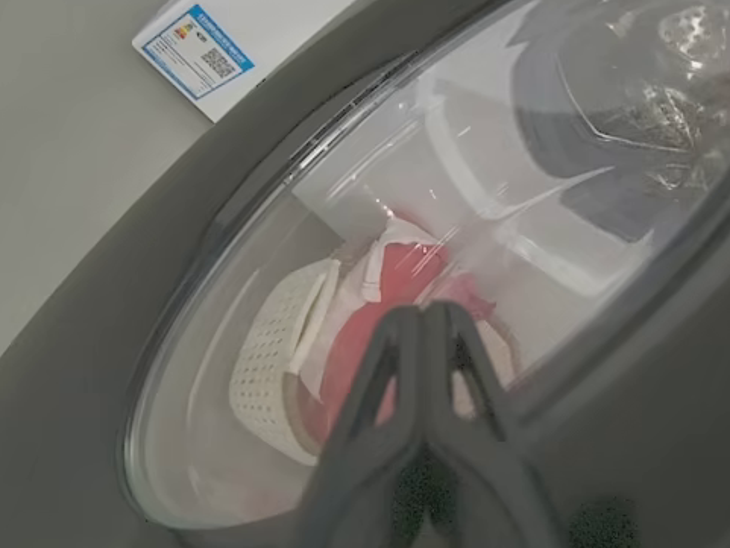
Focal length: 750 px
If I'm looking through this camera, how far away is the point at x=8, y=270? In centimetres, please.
58.7 centimeters
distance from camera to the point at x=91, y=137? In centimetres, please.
61.5 centimeters
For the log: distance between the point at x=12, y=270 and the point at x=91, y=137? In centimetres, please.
11.9 centimeters
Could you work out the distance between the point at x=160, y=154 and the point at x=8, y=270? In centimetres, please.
14.7 centimeters
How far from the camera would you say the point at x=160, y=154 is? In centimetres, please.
64.4 centimeters
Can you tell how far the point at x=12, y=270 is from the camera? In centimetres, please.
59.0 centimeters
